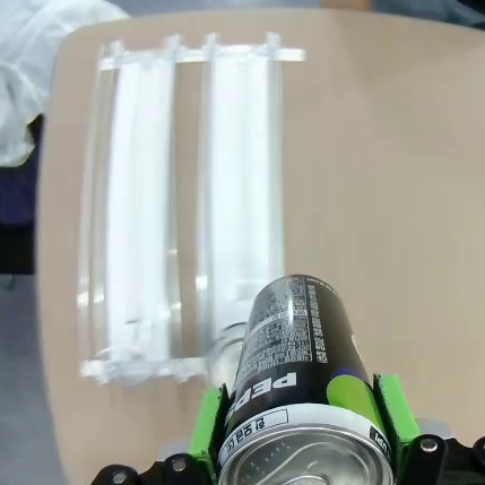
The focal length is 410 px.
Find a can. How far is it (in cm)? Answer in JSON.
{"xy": [304, 456], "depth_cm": 10.0}
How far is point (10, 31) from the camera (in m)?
0.58
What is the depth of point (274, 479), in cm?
10.2
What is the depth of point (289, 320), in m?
0.16
